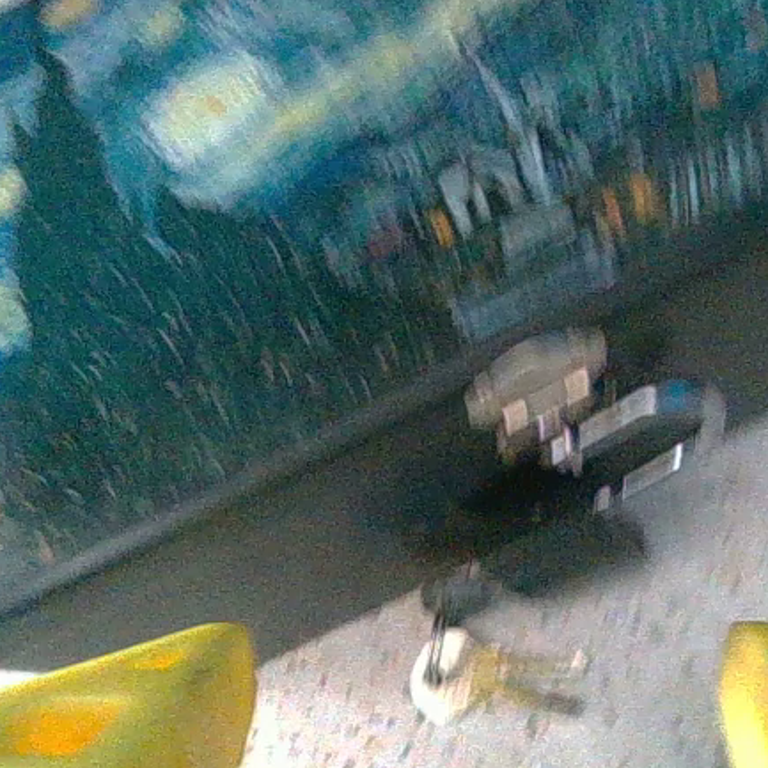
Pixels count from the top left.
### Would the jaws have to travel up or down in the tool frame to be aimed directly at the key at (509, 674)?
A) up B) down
B) down

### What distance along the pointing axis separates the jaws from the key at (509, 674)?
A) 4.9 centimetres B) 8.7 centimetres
A) 4.9 centimetres

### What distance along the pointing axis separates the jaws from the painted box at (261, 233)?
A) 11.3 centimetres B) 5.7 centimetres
B) 5.7 centimetres

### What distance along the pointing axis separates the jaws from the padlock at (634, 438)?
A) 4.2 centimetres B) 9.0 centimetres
A) 4.2 centimetres

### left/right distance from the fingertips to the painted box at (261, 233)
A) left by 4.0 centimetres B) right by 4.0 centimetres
A) left by 4.0 centimetres

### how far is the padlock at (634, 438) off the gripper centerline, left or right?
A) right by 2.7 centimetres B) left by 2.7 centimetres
A) right by 2.7 centimetres

